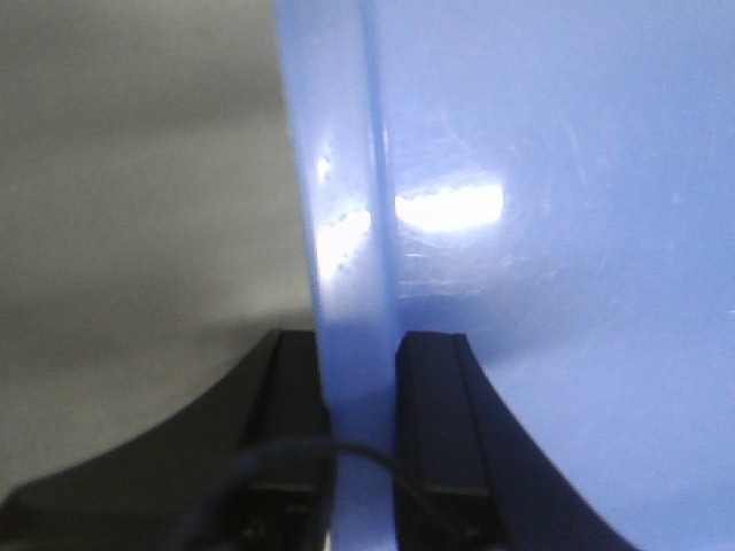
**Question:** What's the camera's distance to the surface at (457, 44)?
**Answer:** 0.124 m

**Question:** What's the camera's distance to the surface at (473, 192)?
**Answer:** 0.128 m

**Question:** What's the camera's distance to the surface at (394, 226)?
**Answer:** 0.134 m

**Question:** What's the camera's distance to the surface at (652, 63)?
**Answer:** 0.130 m

